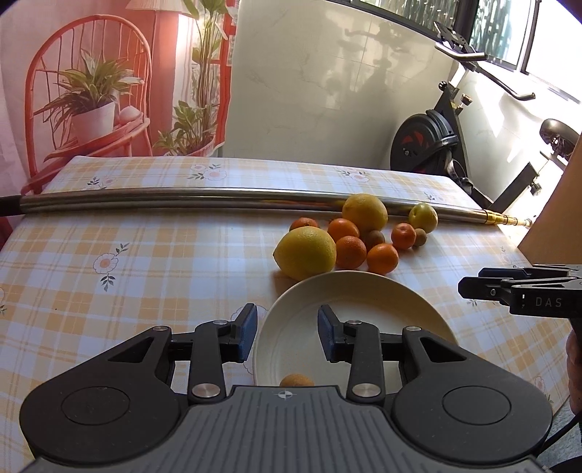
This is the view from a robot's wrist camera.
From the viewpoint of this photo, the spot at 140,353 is 8.0 cm away.
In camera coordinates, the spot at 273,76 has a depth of 115.9 cm.
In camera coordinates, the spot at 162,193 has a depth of 32.1 cm.
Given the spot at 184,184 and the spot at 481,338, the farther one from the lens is the spot at 184,184.
